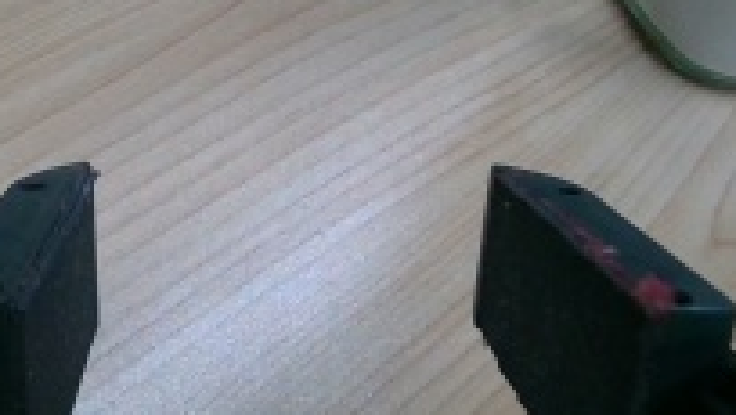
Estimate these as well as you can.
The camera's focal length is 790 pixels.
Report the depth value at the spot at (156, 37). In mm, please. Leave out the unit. 193
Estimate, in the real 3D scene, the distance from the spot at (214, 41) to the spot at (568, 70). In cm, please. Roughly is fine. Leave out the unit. 9
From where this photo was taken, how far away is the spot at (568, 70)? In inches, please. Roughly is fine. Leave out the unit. 8
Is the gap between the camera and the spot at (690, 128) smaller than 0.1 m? No.
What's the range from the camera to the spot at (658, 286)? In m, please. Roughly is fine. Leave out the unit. 0.08
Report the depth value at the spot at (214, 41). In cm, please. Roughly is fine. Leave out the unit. 20
